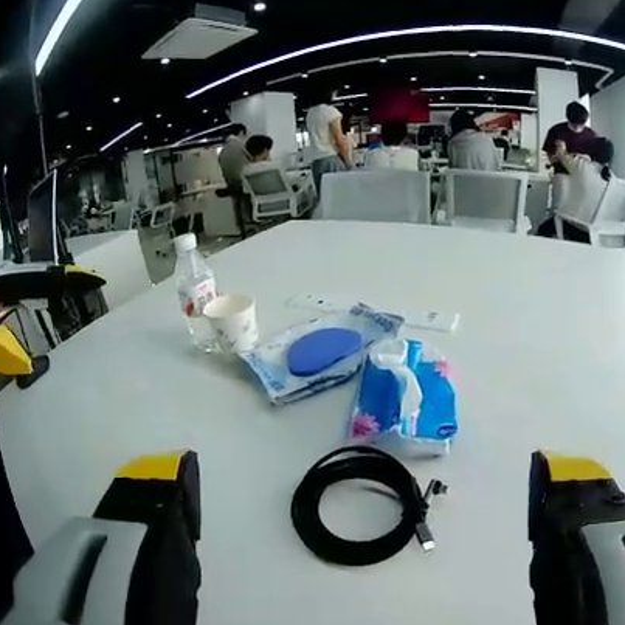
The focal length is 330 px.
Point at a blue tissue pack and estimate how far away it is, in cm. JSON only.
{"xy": [424, 431], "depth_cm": 29.5}
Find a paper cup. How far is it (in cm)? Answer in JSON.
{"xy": [230, 312], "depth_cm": 44.0}
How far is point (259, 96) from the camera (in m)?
4.622
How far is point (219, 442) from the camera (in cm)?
31.9
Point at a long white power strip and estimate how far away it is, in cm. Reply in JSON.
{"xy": [430, 320], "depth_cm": 51.0}
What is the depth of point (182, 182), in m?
5.005
